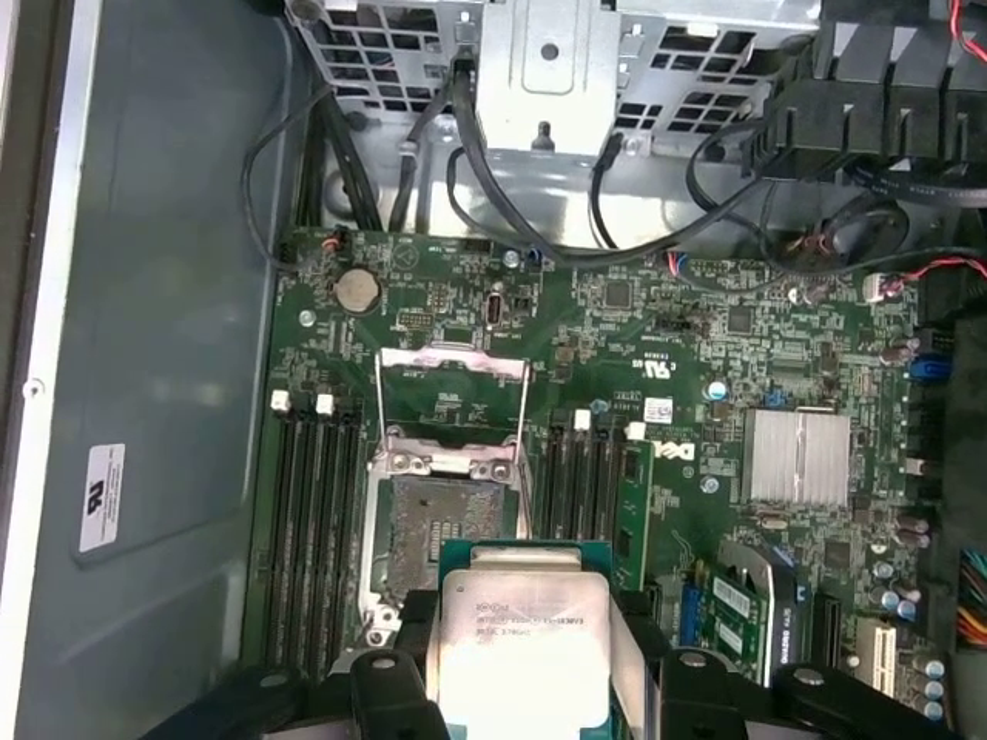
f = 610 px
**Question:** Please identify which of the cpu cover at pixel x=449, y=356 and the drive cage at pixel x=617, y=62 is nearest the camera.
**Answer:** The drive cage.

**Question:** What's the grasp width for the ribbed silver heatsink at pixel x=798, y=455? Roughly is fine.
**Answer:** 5 centimeters.

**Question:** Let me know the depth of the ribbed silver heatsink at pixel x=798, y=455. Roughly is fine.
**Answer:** 27 centimeters.

